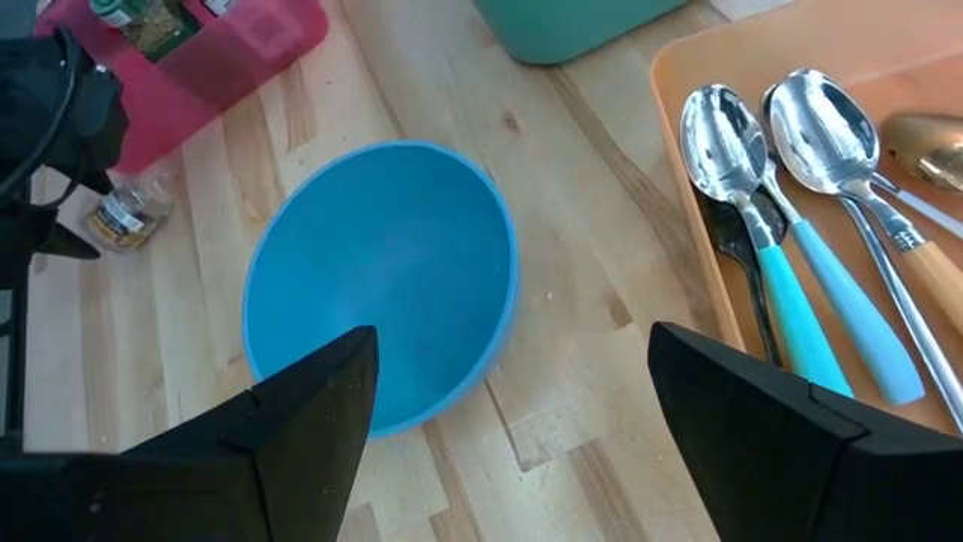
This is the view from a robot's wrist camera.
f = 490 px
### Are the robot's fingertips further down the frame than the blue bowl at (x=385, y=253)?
Yes.

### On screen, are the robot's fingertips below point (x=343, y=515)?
No.

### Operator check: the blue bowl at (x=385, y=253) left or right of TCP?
Should be left.

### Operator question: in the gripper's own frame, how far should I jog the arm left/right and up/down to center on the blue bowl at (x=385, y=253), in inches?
Move the gripper 2.7 in to the left and 1.7 in down.

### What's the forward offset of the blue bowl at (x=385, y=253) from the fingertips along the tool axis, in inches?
Still 7.6 in.

